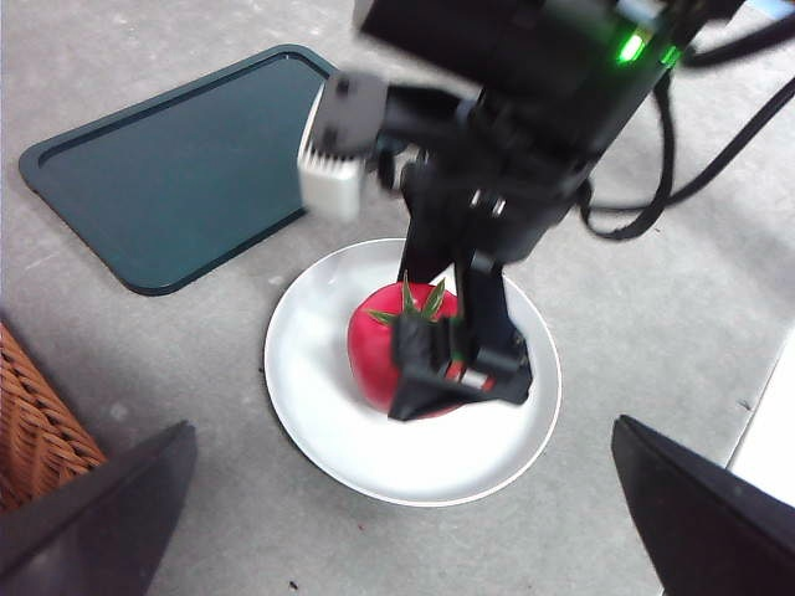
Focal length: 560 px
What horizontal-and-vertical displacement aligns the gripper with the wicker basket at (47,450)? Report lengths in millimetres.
Left by 157 millimetres / down by 77 millimetres.

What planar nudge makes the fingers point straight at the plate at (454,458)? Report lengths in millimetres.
Right by 27 millimetres / down by 134 millimetres.

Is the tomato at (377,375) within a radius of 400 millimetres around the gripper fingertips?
Yes.

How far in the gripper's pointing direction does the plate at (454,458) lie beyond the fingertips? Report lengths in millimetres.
Approximately 173 millimetres.

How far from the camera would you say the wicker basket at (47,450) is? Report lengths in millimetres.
Approximately 246 millimetres.

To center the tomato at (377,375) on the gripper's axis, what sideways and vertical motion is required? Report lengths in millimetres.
Left by 17 millimetres / down by 73 millimetres.

